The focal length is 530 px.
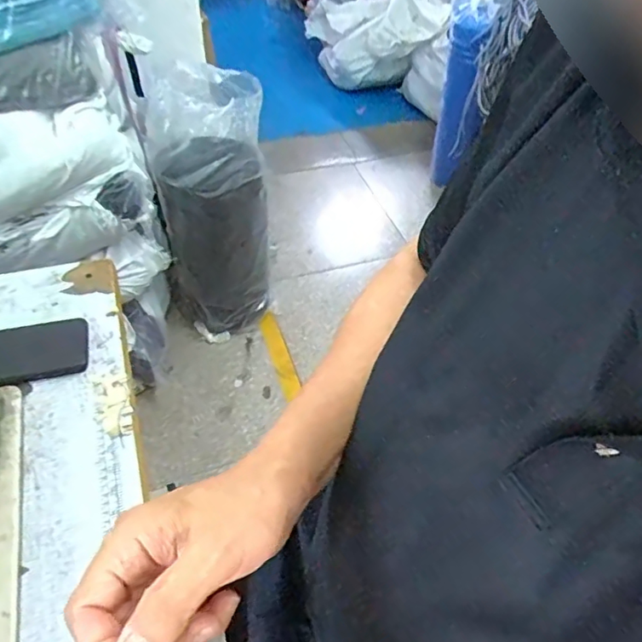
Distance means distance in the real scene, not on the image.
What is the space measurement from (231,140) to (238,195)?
183 mm

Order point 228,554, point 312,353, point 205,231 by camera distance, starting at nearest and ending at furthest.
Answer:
1. point 228,554
2. point 205,231
3. point 312,353

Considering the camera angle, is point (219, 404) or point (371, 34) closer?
point (219, 404)

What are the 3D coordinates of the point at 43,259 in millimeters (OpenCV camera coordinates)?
(-636, -142, 1210)

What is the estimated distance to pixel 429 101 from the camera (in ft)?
8.83

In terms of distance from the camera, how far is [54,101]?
1.10 meters

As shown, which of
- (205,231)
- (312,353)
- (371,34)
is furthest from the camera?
(371,34)

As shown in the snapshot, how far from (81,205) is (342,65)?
5.947ft

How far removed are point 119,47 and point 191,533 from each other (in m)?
1.21

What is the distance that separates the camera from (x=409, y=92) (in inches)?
105.29

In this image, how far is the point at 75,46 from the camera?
3.219ft

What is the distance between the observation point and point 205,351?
1.66m

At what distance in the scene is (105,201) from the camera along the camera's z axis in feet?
4.01

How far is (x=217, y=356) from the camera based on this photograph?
5.440 ft

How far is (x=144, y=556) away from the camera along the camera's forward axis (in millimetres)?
258

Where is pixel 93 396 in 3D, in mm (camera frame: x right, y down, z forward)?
(-271, 90, 628)

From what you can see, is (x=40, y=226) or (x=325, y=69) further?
(x=325, y=69)

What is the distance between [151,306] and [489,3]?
145.4 cm

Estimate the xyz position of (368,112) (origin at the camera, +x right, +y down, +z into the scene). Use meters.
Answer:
(0.238, -1.050, 2.662)

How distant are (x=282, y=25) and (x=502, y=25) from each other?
1.30 m

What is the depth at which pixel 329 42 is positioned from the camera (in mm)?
2624

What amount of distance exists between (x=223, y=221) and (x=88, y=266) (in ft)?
2.32

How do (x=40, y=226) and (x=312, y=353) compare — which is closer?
(x=40, y=226)
